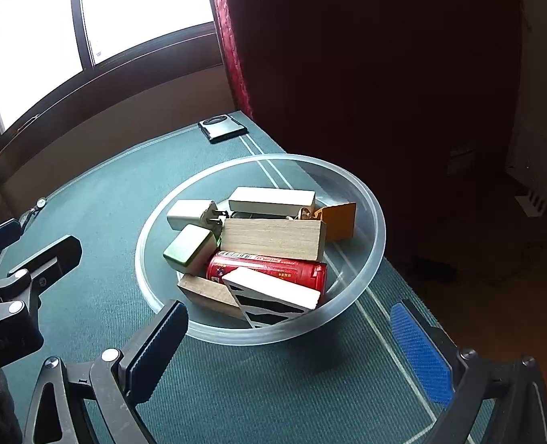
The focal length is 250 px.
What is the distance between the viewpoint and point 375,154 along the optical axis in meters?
0.679

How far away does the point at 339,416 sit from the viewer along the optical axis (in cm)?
11.5

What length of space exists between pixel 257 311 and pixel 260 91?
487 mm

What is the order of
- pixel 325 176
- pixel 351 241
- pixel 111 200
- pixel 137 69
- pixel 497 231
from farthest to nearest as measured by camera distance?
pixel 497 231 → pixel 137 69 → pixel 111 200 → pixel 325 176 → pixel 351 241

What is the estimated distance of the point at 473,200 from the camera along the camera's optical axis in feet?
3.617

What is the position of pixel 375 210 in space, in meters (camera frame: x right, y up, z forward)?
(0.087, 0.011, 0.199)

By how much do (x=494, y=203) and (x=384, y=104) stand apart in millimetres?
1191

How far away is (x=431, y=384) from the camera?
2.32 inches

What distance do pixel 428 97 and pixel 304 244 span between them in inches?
30.97

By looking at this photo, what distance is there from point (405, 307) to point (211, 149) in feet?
1.340

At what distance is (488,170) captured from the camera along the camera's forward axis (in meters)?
1.028

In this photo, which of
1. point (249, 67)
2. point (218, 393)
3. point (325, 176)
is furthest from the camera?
point (249, 67)

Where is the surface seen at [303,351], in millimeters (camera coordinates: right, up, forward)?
(20, -89, 154)

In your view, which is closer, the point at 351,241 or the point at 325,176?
the point at 351,241

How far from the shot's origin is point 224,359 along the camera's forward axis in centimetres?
15.6

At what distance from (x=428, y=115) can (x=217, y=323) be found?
0.867 metres

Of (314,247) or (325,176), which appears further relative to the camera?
(325,176)

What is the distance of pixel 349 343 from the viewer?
15.2 centimetres

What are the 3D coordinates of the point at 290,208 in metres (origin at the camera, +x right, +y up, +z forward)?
(0.017, 0.013, 0.247)

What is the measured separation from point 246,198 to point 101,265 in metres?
0.196

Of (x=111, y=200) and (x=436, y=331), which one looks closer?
(x=436, y=331)

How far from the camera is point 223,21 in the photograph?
0.443 meters

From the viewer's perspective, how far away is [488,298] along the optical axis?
71.9cm
